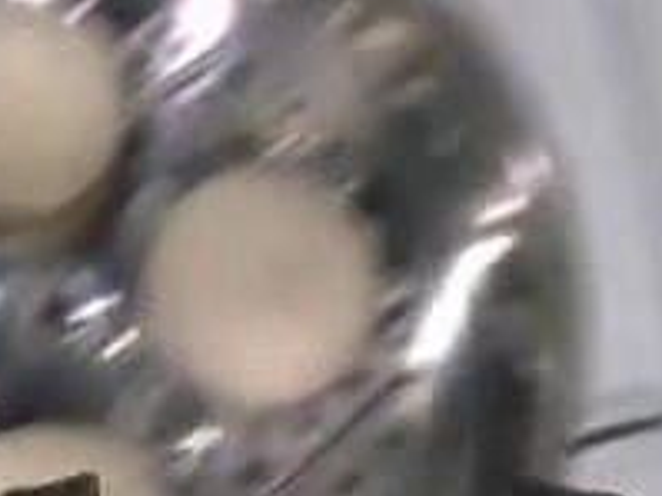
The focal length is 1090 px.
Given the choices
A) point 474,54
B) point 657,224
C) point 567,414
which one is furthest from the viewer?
point 657,224

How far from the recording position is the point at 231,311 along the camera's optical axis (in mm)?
330

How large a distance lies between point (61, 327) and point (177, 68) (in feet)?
0.357

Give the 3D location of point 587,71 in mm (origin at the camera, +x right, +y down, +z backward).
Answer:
(155, -108, -677)

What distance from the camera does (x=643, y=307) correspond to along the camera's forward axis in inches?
23.92

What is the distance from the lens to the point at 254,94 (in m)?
0.396

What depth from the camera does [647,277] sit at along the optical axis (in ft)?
2.033

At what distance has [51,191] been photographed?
1.118ft

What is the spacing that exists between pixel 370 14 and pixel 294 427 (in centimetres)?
13.7

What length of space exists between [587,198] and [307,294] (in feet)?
1.127

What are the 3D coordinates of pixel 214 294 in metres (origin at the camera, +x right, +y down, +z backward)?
(-0.036, 0.014, -0.331)

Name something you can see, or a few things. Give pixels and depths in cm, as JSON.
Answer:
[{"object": "baozi", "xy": [8, 118], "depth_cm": 32.9}]

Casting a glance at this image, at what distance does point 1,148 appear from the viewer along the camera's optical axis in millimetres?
330

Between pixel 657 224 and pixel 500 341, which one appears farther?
pixel 657 224

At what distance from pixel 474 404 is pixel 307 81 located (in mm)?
133

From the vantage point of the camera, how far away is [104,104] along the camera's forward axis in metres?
0.346

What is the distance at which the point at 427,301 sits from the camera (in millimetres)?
346
